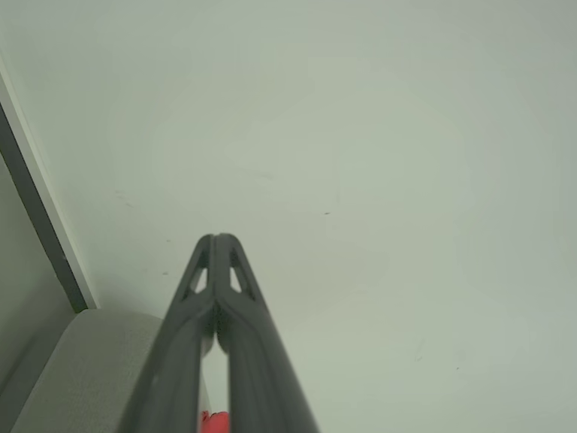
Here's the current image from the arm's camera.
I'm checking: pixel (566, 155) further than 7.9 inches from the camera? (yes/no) yes
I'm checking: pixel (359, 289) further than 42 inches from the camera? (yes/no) no
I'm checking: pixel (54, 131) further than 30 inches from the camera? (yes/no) no
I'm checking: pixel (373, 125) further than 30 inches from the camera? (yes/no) no
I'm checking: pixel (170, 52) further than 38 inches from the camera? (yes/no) no
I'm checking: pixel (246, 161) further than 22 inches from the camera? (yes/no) no
